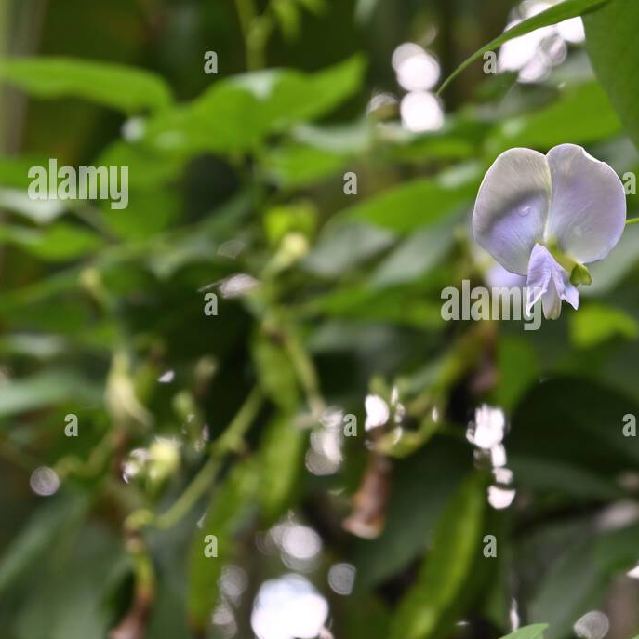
the surface at [605, 201] z-depth = 28 centimeters
the flower banner petal @ [513, 206] z-depth = 29 centimeters
the pale lavender flower @ [550, 219] z-depth = 29 centimeters
the surface at [550, 237] z-depth = 29 centimeters
the surface at [607, 27] z-depth = 32 centimeters
